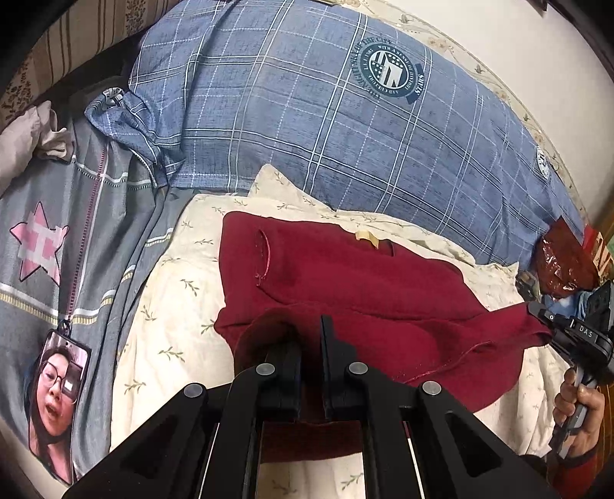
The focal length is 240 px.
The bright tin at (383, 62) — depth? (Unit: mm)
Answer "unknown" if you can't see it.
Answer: unknown
So how far is point (133, 165) from point (153, 124)? (Unit: mm)
Answer: Looks like 95 mm.
Find the distance between point (197, 324) and the camera. (Unit: mm)
Answer: 214 mm from the camera.
Give a pixel on the blue plaid quilt, and its distance along the optical axis in mm. Answer "unknown" if you can't see it.
Answer: (307, 115), 376 mm
